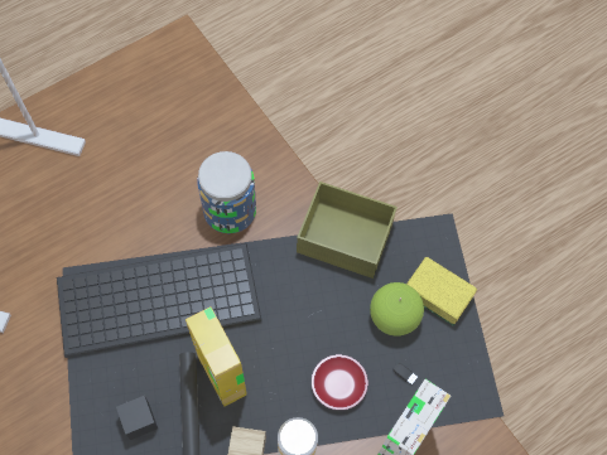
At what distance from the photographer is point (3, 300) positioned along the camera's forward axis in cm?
131.9

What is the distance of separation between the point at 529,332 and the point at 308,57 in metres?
0.920

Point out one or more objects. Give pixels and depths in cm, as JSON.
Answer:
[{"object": "jar", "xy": [227, 192], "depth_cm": 126.3}, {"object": "cube", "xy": [136, 417], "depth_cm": 120.1}, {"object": "bowl", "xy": [340, 382], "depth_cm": 126.7}]

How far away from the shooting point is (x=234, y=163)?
1.284 meters

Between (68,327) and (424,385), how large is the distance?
1.797 ft

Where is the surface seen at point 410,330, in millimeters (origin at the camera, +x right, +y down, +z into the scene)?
(160, 154, 1264)

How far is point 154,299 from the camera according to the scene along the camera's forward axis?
4.280ft

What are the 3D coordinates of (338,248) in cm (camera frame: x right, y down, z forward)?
(5.7, 3.4, 136.0)

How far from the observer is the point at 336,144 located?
7.126ft

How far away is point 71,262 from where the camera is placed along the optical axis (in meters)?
1.348

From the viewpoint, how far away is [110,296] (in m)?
1.305

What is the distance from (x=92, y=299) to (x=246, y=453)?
342 mm

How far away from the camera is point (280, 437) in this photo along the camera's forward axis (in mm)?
1102

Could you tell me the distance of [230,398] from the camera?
1.231m
